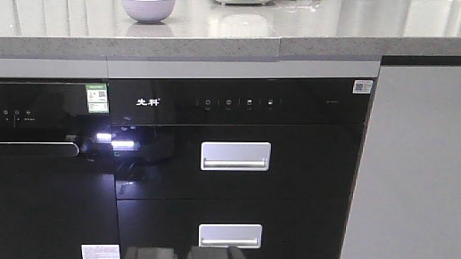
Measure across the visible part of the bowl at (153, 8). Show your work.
Physical size ≈ 11.4 cm
Edges: (124, 8), (173, 8)
Size in the image = 173 - 124 = 49 px
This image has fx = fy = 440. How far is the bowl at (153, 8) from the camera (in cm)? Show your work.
Depth = focal length · physical size / size in the image = 440 · 11.4 / 49 = 102.4 cm
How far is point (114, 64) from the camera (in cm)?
94.8
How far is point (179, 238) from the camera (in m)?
1.159
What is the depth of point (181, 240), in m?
1.163
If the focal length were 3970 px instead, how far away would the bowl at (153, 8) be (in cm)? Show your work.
Depth = focal length · physical size / size in the image = 3970 · 11.4 / 49 = 923.6 cm
